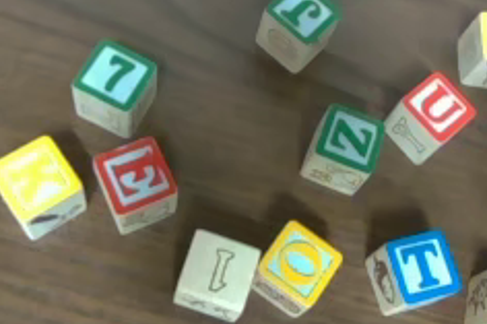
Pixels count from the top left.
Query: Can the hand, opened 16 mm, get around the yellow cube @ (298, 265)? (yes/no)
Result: No.
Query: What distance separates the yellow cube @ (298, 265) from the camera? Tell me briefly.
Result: 296 mm or so.
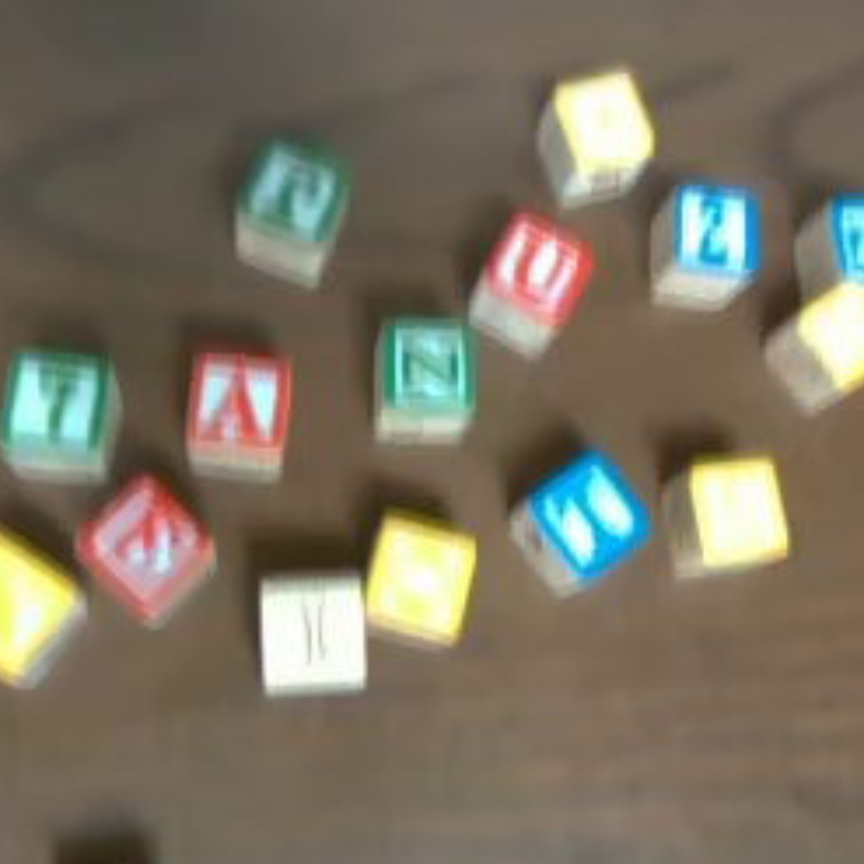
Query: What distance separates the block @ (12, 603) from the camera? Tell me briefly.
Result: 323 mm or so.
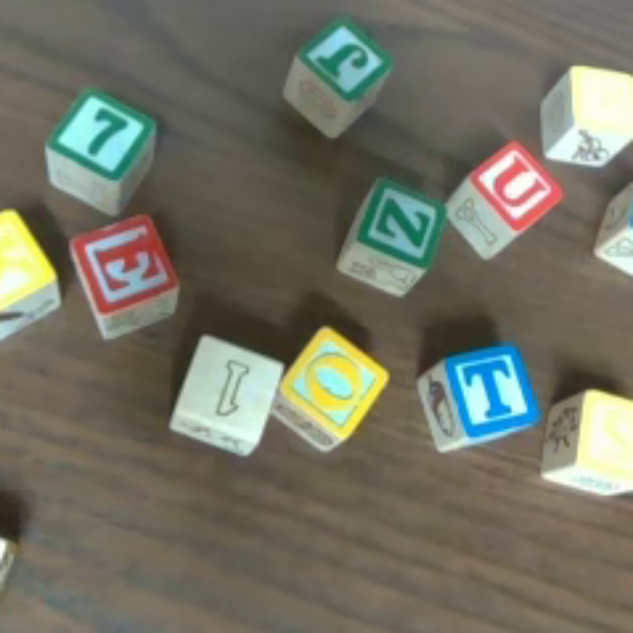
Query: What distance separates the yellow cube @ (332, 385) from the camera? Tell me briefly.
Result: 296 mm or so.
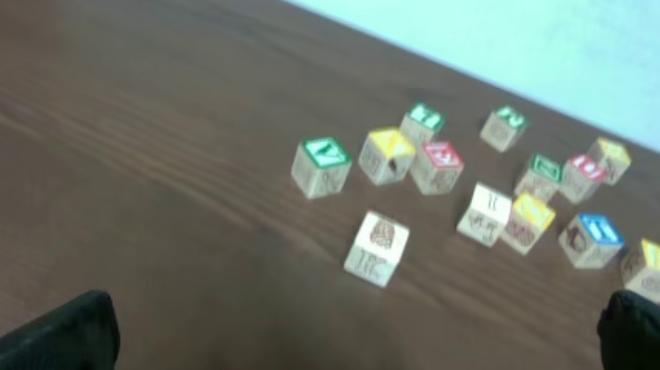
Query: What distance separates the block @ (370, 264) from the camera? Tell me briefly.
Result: 314 mm or so.
